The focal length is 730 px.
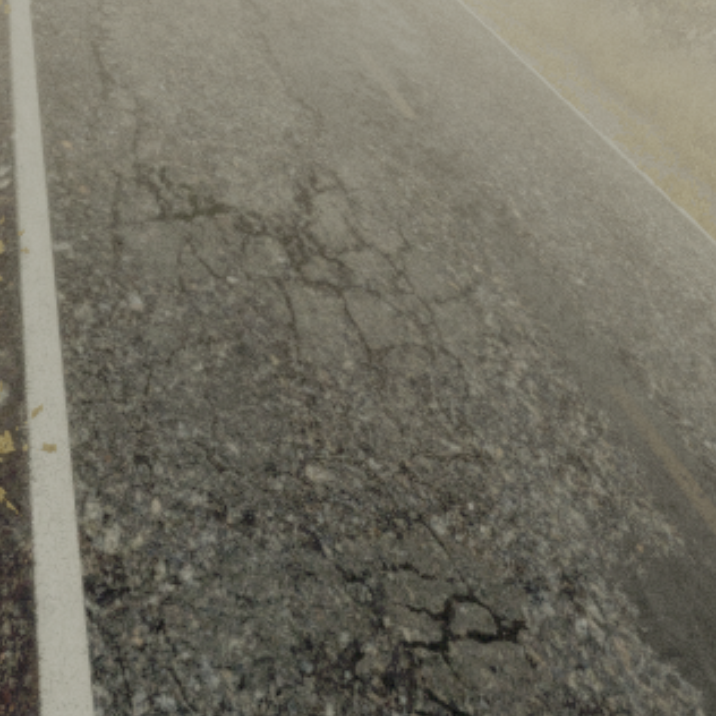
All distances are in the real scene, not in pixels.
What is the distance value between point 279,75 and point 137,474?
469 cm

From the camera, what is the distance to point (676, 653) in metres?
3.68

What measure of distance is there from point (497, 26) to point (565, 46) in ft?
5.50

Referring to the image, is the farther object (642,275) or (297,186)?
(642,275)

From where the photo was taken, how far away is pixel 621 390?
509cm

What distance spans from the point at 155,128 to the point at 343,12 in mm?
4604

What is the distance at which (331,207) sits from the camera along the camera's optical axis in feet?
17.4

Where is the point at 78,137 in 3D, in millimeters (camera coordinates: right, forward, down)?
(-1947, 4770, -1547)

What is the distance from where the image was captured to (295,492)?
3.44 metres

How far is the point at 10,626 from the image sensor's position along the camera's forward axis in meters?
2.64

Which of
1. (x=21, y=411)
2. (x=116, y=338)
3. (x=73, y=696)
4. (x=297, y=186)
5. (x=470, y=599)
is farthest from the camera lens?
(x=297, y=186)

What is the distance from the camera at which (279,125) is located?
5.91 m

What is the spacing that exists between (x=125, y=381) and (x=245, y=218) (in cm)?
172

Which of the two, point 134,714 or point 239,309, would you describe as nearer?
point 134,714

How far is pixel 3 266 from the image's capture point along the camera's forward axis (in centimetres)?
379

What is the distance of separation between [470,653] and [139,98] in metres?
4.49

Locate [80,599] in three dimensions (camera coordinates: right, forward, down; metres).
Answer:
(-1.05, 2.76, 0.89)

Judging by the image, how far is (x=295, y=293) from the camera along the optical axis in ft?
14.6

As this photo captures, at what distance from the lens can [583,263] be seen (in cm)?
629

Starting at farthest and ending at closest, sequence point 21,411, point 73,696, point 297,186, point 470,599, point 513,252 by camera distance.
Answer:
1. point 513,252
2. point 297,186
3. point 470,599
4. point 21,411
5. point 73,696

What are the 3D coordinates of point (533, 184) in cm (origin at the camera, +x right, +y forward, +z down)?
(171, 715, -174)

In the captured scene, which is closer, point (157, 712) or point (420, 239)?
point (157, 712)

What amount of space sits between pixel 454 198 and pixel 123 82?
2.90 m
